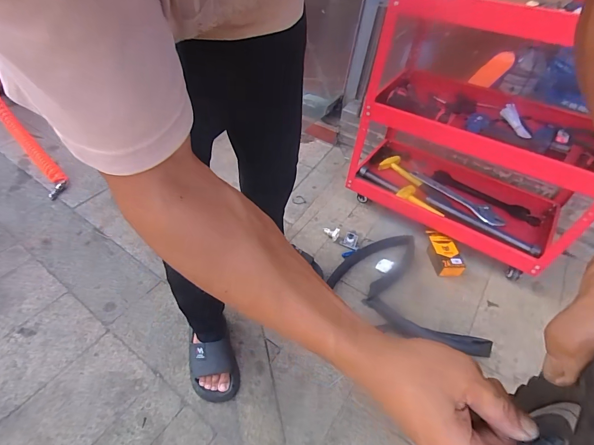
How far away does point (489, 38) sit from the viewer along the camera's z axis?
1.500 m

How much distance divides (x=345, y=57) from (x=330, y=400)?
1.418 meters

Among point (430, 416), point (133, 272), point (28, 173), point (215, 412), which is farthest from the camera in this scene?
point (28, 173)

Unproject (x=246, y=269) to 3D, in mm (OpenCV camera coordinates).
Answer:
(-37, 33, 235)

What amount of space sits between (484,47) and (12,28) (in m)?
1.777

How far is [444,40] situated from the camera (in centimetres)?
159.9

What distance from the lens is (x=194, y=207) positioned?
0.232 meters

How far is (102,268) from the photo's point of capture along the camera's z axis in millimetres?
950

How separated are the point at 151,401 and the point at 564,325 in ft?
2.731

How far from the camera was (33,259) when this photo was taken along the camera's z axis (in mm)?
936

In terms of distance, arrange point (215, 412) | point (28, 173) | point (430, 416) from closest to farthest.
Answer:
point (430, 416) < point (215, 412) < point (28, 173)

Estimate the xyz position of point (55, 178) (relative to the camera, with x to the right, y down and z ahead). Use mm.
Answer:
(-867, -158, 1123)

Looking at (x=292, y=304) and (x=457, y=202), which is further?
(x=457, y=202)

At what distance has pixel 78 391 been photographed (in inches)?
29.28

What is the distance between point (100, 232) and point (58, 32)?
41.76 inches

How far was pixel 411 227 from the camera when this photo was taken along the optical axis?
1.229 m

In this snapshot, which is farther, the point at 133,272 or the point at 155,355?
the point at 133,272

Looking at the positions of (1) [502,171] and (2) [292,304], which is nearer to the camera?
(2) [292,304]

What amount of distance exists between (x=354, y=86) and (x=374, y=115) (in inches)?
17.74

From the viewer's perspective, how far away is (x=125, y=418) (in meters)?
0.726

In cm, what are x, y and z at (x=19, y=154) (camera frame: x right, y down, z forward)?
(-111.0, -27.3, 123.9)

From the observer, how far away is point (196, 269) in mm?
234

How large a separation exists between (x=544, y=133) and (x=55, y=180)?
150.7cm
